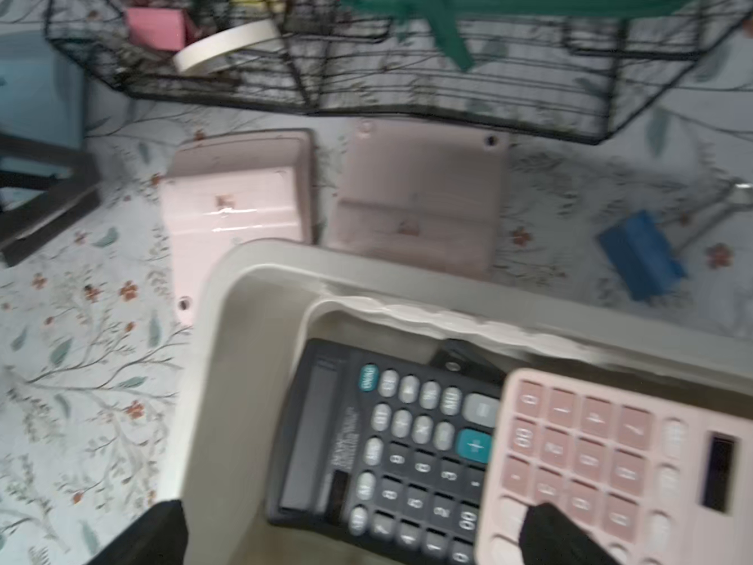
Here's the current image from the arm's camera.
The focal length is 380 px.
**sideways offset the pink calculator at pixel (743, 514) vs gripper
I need it in centimeters. Number only. Positive means right.**
17.3

**Can you confirm the jaws are lined up with the black calculator at pixel (386, 424) to within 4 centimetres? True or false?**
False

**how much further does the gripper need to advance to be level with the black calculator at pixel (386, 424)
I need it in centimeters. Number only.**
13.0

**What's the remaining forward stroke to the pink calculator at pixel (743, 514)? I need it in centimeters. Number only.**
5.3

